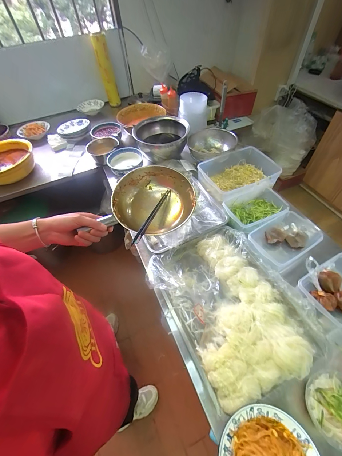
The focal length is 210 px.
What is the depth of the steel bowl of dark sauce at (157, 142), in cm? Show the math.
Endpoints: (131, 131), (189, 131)
Actual size: about 31.0 cm
Size in the image = 189 - 131 = 58 px
Depth = focal length * actual size / size in the image = 210 * 31.0 / 58 = 112.2 cm
